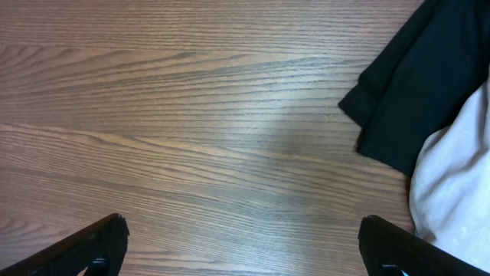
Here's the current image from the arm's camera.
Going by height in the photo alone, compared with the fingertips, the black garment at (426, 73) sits higher.
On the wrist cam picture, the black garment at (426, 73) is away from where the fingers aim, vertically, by 25mm up.
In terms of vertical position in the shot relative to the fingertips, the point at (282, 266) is further down.
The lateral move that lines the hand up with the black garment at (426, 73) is 188mm right.
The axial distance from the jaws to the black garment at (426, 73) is 188mm.
